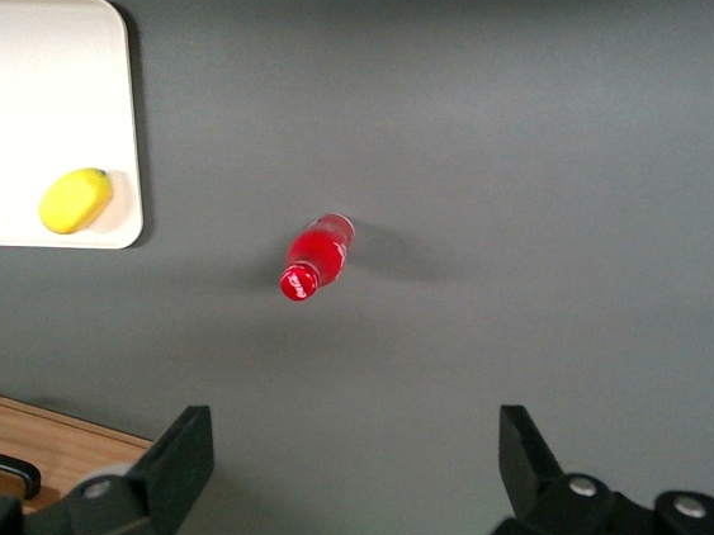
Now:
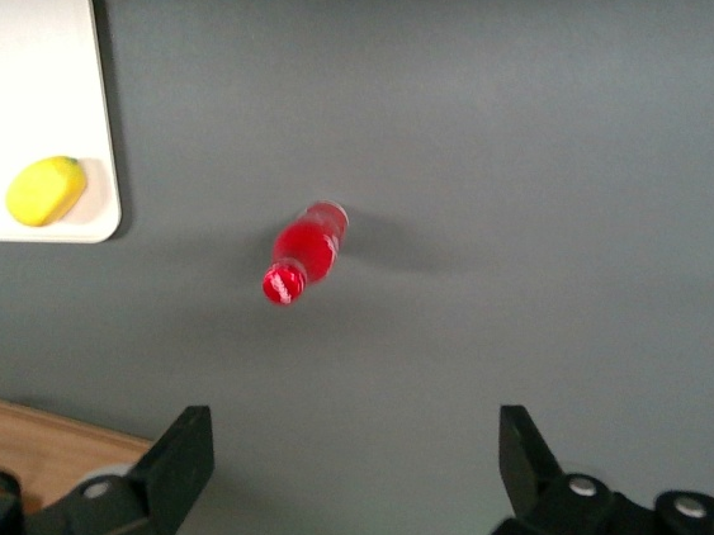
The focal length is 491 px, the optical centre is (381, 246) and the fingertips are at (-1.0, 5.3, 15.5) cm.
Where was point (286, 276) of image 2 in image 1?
[302, 276]
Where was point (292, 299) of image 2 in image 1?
[307, 297]
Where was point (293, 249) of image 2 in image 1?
[307, 252]
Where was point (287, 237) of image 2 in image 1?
[301, 242]
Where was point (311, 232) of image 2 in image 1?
[323, 238]
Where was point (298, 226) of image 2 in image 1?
[311, 232]
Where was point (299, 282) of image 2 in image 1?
[314, 281]
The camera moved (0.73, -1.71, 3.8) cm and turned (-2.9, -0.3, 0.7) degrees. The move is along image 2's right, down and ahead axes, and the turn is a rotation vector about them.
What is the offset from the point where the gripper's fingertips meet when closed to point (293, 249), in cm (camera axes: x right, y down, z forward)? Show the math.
Match in image 1: (307, 252)
Lens distortion: small
Without the rotation = (307, 252) rotated by (2.9, 0.3, -0.7) degrees = (310, 228)
Shift in y = 228 - 249 = -21 px
Pixels from centre = 228 - 246 = -18 px
Depth = (focal length * move down - pixels from centre * move ahead) / shift = (491 * (-1.71) - (-18) * 3.8) / (-21) = (-839.61 - (-68.4)) / (-21) = -771.21 / (-21) = 36.7 cm
Right of the camera = (x - centre x) * depth / focal length = (293 - 381) * 36.7 / 491 = -6.6 cm
Down from the camera = (y - centre y) * depth / focal length = (249 - 246) * 36.7 / 491 = 0.2 cm
Offset = (right, down, depth) - fingertips = (-6.6, 0.2, 36.7) - (-1.0, 5.3, 15.5) = (-5.6, -5.1, 21.2) cm
Is that point where the fingertips would close? no
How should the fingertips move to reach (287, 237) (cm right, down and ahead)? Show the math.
Match in image 1: (301, 242)
Lens distortion: small
Without the rotation = (301, 242) rotated by (2.9, 0.3, -0.7) degrees = (303, 218)
Shift in y = 218 - 237 = -19 px
Pixels from centre = 218 - 246 = -28 px
Depth = (focal length * move down - pixels from centre * move ahead) / shift = (491 * (-1.71) - (-28) * 3.8) / (-19) = (-839.61 - (-106.4)) / (-19) = -733.21 / (-19) = 38.6 cm
Right of the camera = (x - centre x) * depth / focal length = (287 - 381) * 38.6 / 491 = -7.4 cm
Down from the camera = (y - centre y) * depth / focal length = (237 - 246) * 38.6 / 491 = -0.7 cm
Offset = (right, down, depth) - fingertips = (-7.4, -0.7, 38.6) - (-1.0, 5.3, 15.5) = (-6.4, -6.0, 23.1) cm
Is that point where the fingertips would close? no
